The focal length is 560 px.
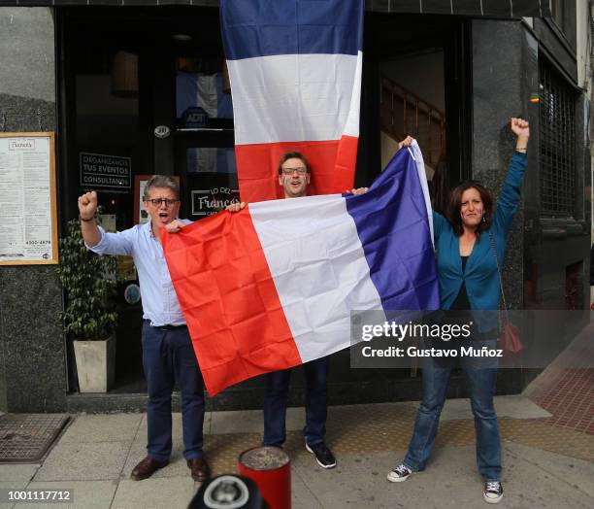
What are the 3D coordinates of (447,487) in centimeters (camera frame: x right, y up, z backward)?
(102, -157, -379)

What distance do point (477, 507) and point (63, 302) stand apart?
12.4 ft

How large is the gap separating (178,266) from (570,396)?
4249mm

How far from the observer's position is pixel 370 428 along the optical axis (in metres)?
4.80

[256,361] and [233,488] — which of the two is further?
[256,361]

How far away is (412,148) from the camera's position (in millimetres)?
3947

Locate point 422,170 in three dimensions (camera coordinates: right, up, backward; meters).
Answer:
(0.88, 0.59, -3.94)

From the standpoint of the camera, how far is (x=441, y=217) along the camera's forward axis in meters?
3.87

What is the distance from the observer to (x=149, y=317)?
3941 millimetres

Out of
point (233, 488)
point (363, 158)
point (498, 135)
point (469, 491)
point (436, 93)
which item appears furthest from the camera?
point (436, 93)

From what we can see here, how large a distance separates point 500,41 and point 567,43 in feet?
10.4

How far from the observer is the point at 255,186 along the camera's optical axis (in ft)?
14.3

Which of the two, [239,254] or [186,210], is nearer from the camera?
[239,254]

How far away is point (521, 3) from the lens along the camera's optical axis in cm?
455

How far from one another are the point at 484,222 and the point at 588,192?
6.86m

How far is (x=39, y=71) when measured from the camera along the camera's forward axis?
4.95 metres

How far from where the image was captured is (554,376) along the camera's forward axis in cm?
639

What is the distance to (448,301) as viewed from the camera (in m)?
3.68

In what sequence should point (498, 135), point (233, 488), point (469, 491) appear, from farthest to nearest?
point (498, 135) → point (469, 491) → point (233, 488)

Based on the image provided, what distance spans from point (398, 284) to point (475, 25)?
307 cm

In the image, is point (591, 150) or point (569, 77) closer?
point (569, 77)

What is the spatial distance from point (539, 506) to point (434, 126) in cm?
594

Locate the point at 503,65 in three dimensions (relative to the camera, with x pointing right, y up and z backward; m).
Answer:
(1.99, 1.82, -5.43)
